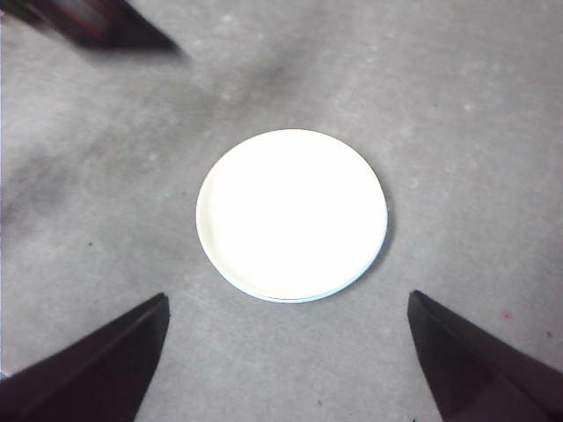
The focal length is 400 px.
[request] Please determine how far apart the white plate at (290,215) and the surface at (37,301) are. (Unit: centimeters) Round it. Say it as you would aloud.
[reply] Thirty centimetres.
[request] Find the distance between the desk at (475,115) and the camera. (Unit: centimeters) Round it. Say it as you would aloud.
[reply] Fifty centimetres.
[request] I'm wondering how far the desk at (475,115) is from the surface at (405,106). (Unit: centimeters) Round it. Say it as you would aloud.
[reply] Nine centimetres.
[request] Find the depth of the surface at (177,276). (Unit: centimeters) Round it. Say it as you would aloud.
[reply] Forty-four centimetres.
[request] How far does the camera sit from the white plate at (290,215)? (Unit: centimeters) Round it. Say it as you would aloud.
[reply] Forty-five centimetres.
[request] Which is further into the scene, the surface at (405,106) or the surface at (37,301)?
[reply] The surface at (405,106).
